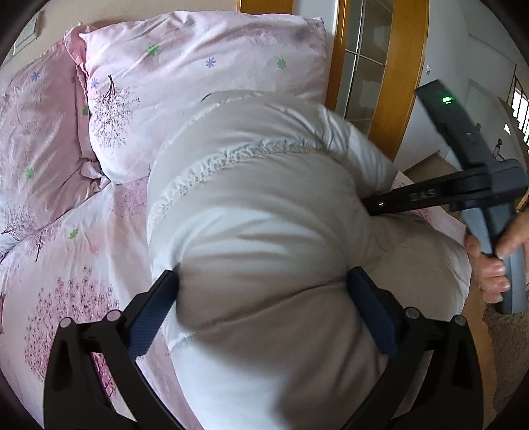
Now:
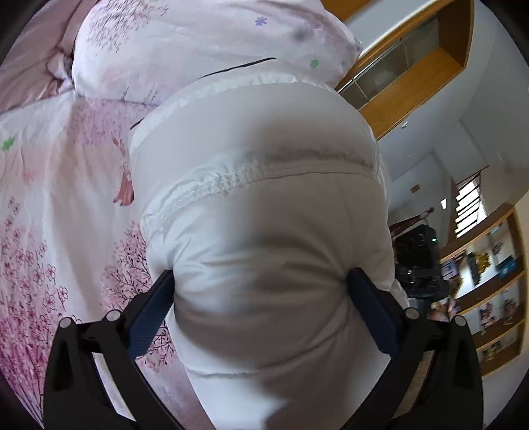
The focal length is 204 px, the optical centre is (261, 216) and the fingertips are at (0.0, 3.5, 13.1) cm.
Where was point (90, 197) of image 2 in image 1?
[139, 249]
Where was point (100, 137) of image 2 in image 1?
[141, 207]
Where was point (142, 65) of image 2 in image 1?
[147, 144]
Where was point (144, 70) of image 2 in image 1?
[152, 146]
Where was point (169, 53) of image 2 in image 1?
[162, 125]
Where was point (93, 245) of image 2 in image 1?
[145, 278]
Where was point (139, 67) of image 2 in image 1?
[147, 146]
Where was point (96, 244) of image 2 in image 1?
[147, 276]
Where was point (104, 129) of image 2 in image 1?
[143, 201]
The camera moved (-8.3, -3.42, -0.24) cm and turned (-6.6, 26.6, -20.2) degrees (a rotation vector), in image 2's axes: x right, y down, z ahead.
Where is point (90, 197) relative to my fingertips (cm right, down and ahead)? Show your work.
Same point in image 1: (139, 249)
Lens distortion: noticeable, but triangulation still works here
Without the rotation = (139, 249) rotated by (6.6, -26.6, 20.2) degrees = (-60, 144)
Disparity in x = -60 - 90 = -150 px
Pixels from centre = -60 - 261 = -321 px
Depth = (focal length · move right - pixels from centre · move ahead) / disparity = (204 · (-8.3) - (-321) · (-0.24)) / (-150) = (-1693.2 - 77.04) / (-150) = -1770.24 / (-150) = 11.8 cm
Right of the camera ≈ -13.6 cm
Down from the camera ≈ -1.5 cm
From the fingertips = (right, down, depth) - fingertips = (-13.6, -1.5, 11.8) - (0.0, 3.5, 13.1) = (-13.6, -5.0, -1.3) cm
If I closed now, would that point be between the fingertips? no
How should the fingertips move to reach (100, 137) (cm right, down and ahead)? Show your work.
Same point in image 1: (141, 207)
Lens distortion: too large to triangulate
Estimated depth ≈ 13.6 cm
Right of the camera ≈ -15.2 cm
Down from the camera ≈ -7.4 cm
From the fingertips = (right, down, depth) - fingertips = (-15.2, -7.4, 13.6) - (0.0, 3.5, 13.1) = (-15.2, -10.9, 0.5) cm
If I closed now, would that point be between the fingertips? no
